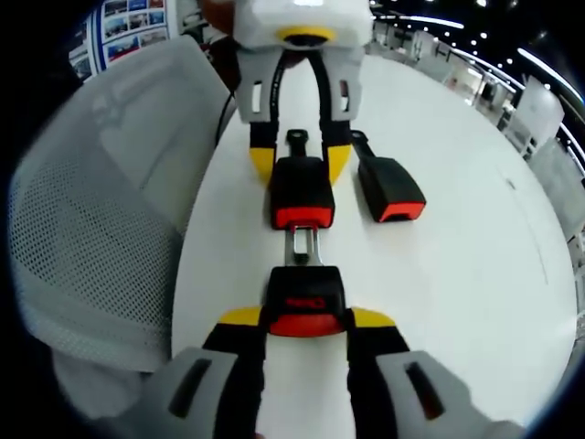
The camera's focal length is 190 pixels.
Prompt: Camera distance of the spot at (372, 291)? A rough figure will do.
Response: 5 inches.

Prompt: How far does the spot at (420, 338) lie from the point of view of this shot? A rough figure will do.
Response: 4 inches.

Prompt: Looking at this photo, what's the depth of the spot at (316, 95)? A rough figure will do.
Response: 13 inches.

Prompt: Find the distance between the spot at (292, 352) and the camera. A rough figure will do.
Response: 4 inches.

